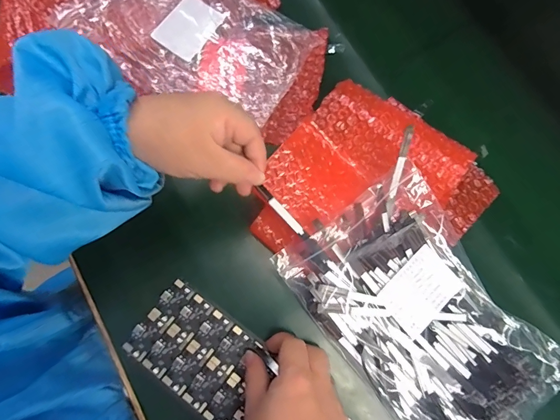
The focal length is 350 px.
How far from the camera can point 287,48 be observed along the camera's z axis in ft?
1.228

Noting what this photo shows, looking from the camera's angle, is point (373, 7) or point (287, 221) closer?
point (287, 221)

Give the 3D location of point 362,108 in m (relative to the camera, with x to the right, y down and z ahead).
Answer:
(0.078, -0.096, 0.335)

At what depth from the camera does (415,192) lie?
1.020ft

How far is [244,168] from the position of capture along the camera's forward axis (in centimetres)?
24.2

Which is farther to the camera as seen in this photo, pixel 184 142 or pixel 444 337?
pixel 444 337

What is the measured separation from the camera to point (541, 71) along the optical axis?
1092mm

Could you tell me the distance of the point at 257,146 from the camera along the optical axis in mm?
252

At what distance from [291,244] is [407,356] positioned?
5.38 inches

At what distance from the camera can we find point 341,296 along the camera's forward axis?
0.971 ft

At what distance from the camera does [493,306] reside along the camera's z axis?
1.041 feet

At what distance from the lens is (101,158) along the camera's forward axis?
0.627ft

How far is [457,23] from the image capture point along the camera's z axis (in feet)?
3.663

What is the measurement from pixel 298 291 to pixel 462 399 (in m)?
0.160

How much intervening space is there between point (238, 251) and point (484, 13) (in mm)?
1115

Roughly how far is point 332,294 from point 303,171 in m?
0.111

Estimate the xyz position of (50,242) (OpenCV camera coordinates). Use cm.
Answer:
(-15.7, 2.2, 24.1)

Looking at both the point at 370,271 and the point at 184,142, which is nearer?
the point at 184,142

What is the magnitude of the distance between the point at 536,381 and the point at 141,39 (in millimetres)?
497

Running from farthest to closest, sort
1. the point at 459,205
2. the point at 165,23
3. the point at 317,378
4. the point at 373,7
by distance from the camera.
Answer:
the point at 373,7 > the point at 165,23 > the point at 459,205 > the point at 317,378

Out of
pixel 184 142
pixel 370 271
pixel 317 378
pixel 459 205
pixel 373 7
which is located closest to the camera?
pixel 184 142

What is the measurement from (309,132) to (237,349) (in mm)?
207

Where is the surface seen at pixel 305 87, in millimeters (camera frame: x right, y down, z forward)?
(27, -129, 374)
